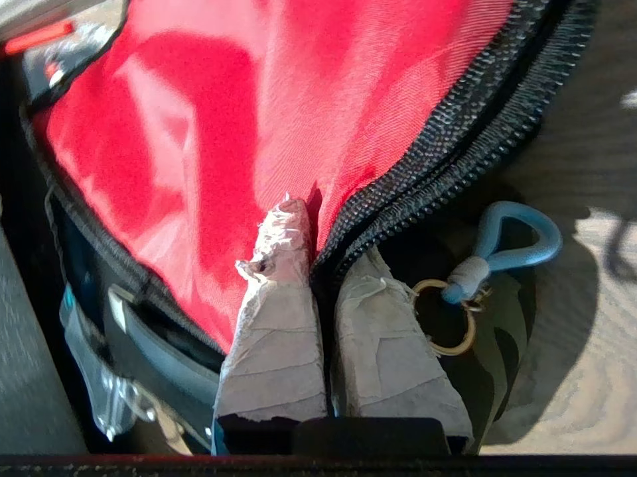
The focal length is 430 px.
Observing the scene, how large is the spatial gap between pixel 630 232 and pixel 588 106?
78 mm

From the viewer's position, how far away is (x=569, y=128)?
0.261m

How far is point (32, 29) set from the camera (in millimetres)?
508

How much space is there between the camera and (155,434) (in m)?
0.711

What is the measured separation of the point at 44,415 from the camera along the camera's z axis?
65.6 cm

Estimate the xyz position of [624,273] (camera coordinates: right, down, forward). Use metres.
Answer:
(0.184, 0.022, 0.274)

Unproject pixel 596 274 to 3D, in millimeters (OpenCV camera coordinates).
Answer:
(173, 23, 283)

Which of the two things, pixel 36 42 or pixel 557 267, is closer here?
pixel 557 267

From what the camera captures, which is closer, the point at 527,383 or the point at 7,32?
the point at 527,383

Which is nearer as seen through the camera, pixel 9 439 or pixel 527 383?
pixel 527 383

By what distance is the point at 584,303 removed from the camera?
29.3cm

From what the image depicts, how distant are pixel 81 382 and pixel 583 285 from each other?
2.516 feet

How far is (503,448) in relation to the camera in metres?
0.361

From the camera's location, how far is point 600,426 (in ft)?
1.020

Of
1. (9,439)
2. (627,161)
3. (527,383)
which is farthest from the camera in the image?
(9,439)

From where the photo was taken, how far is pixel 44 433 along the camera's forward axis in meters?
0.658

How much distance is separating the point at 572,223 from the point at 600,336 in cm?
7.9

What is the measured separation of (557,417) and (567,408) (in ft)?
0.040

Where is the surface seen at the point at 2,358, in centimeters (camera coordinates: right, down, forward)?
(-47.4, 18.1, 59.7)

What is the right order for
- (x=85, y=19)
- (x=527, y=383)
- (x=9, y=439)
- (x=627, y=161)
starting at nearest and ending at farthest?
1. (x=627, y=161)
2. (x=527, y=383)
3. (x=85, y=19)
4. (x=9, y=439)

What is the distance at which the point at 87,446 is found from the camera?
732mm

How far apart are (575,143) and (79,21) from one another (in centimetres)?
51.9

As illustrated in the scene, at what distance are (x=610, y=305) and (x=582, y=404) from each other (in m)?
0.079
